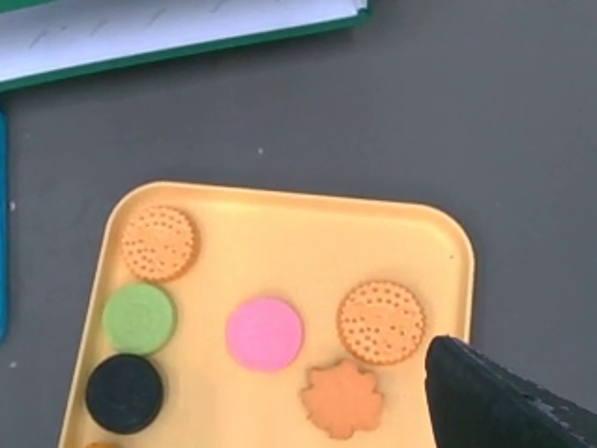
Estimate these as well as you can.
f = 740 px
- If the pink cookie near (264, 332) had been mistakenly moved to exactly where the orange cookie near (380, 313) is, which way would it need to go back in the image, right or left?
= left
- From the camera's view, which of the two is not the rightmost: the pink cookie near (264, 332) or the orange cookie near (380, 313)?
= the pink cookie
